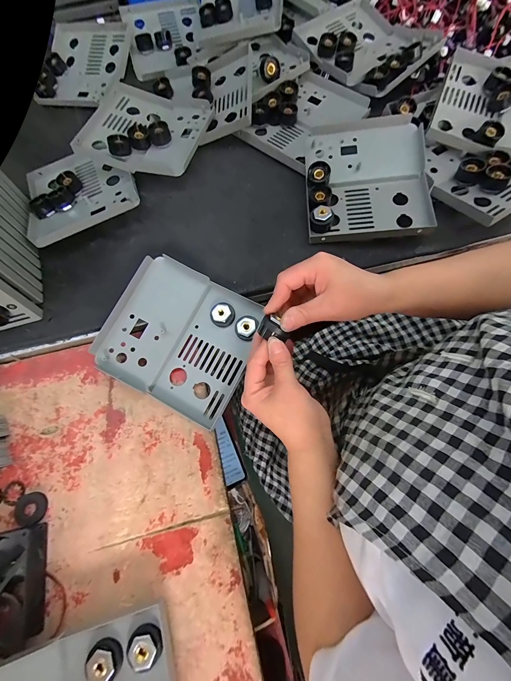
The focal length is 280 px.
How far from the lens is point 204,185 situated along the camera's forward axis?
428 millimetres

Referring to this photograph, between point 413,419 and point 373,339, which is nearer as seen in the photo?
point 413,419

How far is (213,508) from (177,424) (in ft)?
0.319

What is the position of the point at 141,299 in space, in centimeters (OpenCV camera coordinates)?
(-14.0, -5.0, 34.8)

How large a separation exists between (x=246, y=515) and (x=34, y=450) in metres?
0.485

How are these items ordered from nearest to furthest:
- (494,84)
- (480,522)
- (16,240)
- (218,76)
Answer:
(480,522) < (16,240) < (494,84) < (218,76)

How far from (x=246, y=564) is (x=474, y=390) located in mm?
628

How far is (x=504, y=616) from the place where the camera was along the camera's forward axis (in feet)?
0.393

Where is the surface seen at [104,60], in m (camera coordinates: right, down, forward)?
(-0.288, -0.534, 0.539)

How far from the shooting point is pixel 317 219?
0.371m

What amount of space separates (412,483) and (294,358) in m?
0.313

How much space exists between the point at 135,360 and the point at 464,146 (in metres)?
0.534

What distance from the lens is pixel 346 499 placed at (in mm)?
205

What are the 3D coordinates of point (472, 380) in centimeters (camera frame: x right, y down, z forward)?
(16.7, 3.1, 21.8)

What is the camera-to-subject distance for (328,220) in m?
0.377

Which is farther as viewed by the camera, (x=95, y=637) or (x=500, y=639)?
(x=95, y=637)

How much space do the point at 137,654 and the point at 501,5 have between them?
1.013 m

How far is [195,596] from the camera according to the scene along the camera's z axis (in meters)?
0.275

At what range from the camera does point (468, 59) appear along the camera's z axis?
0.422 m

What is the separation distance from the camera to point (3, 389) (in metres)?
0.349

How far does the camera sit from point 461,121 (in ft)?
1.366

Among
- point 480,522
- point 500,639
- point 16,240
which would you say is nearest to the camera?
point 500,639

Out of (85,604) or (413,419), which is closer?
(413,419)
